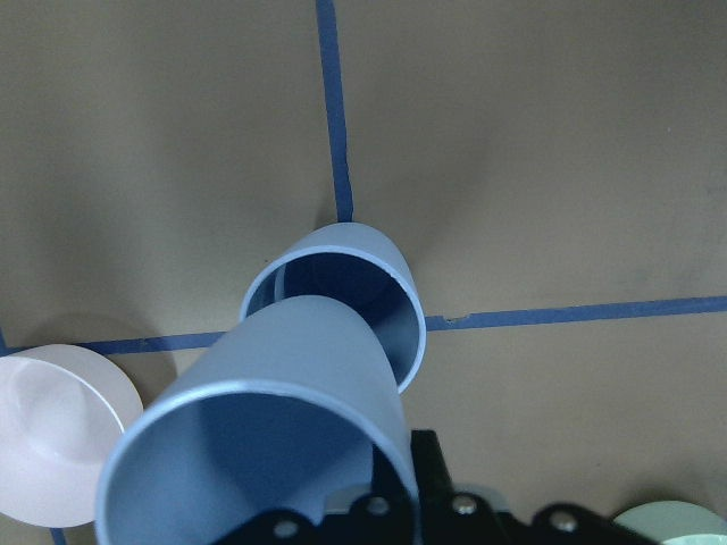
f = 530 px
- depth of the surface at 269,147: 12.0 inches.
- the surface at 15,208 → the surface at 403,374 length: 10.4 inches.
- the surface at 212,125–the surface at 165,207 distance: 2.3 inches.
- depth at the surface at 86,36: 11.5 inches.
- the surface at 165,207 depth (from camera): 12.5 inches.
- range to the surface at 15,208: 12.7 inches.
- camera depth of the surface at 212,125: 11.9 inches.
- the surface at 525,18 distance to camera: 11.0 inches.
